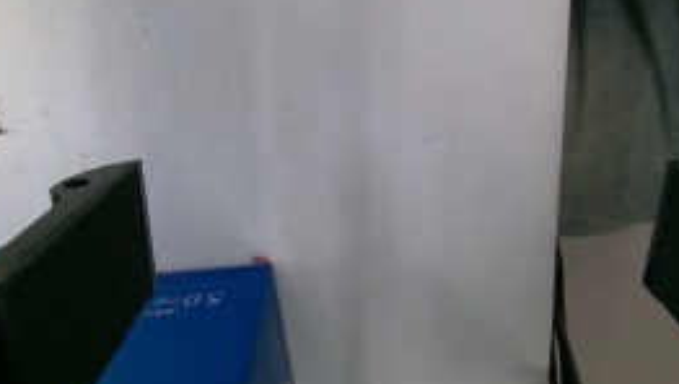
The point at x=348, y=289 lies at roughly 11.4in from the camera.
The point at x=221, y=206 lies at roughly 10.7in from the camera.
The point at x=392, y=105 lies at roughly 10.0in from the camera.
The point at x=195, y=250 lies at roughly 11.1in from the camera.
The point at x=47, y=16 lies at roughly 9.4in from the camera.
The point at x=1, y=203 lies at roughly 10.7in from the camera.
